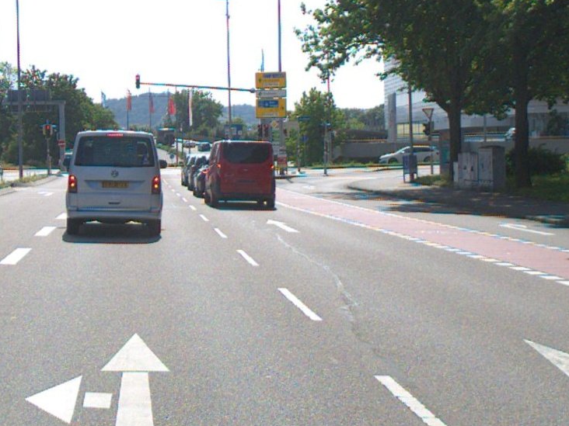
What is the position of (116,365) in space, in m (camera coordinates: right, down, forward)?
(-1.23, 1.07, 9.22)

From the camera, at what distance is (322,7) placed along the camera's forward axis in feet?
200

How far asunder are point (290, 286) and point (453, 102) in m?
44.0

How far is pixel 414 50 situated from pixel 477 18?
9.45 meters

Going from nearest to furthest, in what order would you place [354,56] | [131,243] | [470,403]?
[470,403] < [131,243] < [354,56]

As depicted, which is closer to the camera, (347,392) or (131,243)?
(347,392)

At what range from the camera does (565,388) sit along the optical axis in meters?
8.61

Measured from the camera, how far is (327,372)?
357 inches

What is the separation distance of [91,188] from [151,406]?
52.0 feet

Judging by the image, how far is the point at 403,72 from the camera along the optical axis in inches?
2327

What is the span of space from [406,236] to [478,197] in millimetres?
17990

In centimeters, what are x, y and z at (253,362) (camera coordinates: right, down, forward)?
(-24, 106, 934)

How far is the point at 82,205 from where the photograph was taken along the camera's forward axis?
23151 millimetres

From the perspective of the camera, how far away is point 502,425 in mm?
7410

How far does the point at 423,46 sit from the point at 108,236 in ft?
99.1

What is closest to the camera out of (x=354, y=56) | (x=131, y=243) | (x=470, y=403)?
(x=470, y=403)

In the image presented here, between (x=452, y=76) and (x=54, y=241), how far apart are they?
1553 inches

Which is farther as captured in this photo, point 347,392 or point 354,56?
point 354,56

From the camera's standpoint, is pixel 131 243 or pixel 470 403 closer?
pixel 470 403

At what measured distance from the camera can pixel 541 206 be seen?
119 feet

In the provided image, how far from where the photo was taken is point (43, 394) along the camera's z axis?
7.95 metres

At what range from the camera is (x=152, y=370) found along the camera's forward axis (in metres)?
8.91

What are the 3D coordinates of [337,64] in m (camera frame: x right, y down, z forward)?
(2.56, -6.83, 60.95)
